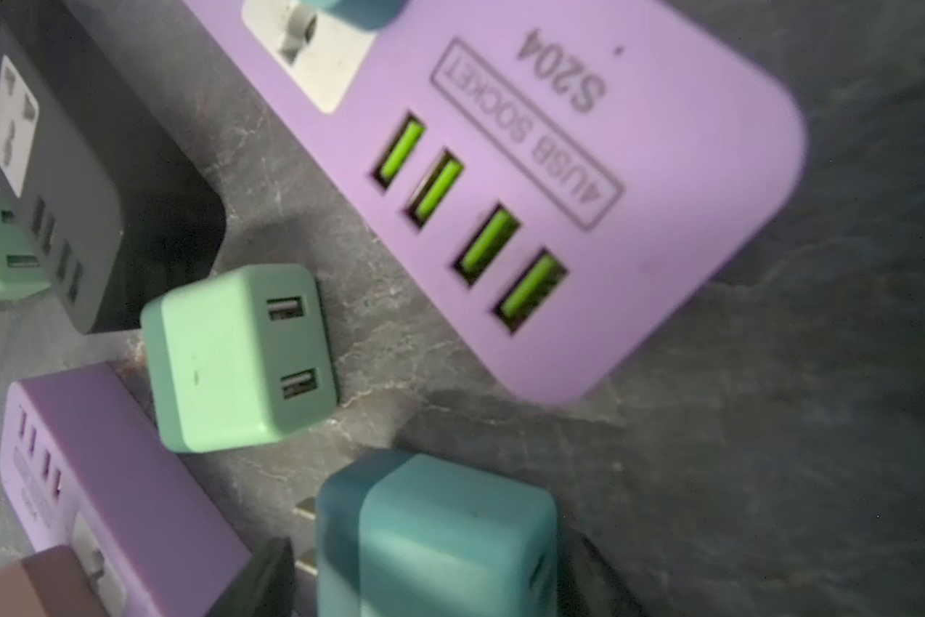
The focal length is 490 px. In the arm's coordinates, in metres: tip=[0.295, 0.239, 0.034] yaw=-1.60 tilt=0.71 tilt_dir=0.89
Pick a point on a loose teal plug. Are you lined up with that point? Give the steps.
Loose teal plug: pixel (438, 584)
Spot straight below the gripper: (418, 567)
Offset right in the picture ≈ 0.007 m
Offset up in the picture ≈ 0.002 m
Picture right, in the arm's axes = (cos(yaw), sin(yaw)) = (cos(-1.60), sin(-1.60)) = (-0.029, -1.000)
Picture up, in the arm's axes = (-sin(yaw), cos(yaw)) = (1.000, -0.029)
Move = offset right * picture right + offset up * picture up = 0.007 * (-0.029, -1.000) + 0.002 * (1.000, -0.029) = (0.002, -0.007) m
Target = tip + move = (0.295, 0.239) + (0.002, -0.007) = (0.297, 0.232) m
Distance to move = sqrt(0.002^2 + (-0.007)^2) = 0.007 m
Lined up (within 0.02 m)? 0.007 < 0.02, so yes
